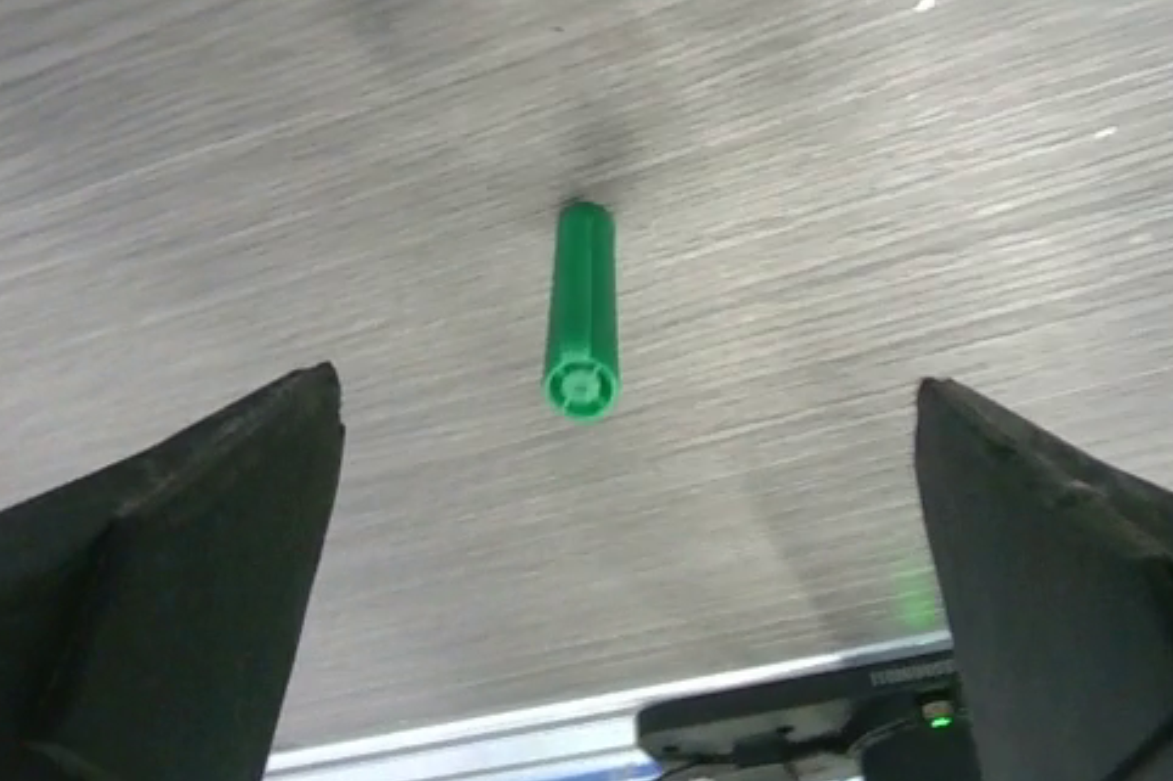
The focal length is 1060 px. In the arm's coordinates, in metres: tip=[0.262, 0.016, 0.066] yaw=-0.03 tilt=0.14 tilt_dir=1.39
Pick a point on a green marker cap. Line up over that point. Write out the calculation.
Green marker cap: at (580, 358)
Where the gripper would land: (622, 170)
Error right in the picture ≈ -0.007 m
Error up in the picture ≈ -0.009 m
Picture right, in the arm's axes = (cos(yaw), sin(yaw)) = (cos(-0.03), sin(-0.03)) = (1.000, -0.030)
Picture up, in the arm's axes = (-sin(yaw), cos(yaw)) = (0.030, 1.000)
Move = error right × picture right + error up × picture up = -0.007 × (1.000, -0.030) + (-0.009) × (0.030, 1.000) = (-0.007, -0.009) m
New position = tip + move = (0.262, 0.016) + (-0.007, -0.009) = (0.255, 0.007) m
Length of the move = √((-0.007)² + (-0.009)²) = 0.011 m
Lined up already (within 0.02 m)? 0.011 < 0.02, so yes
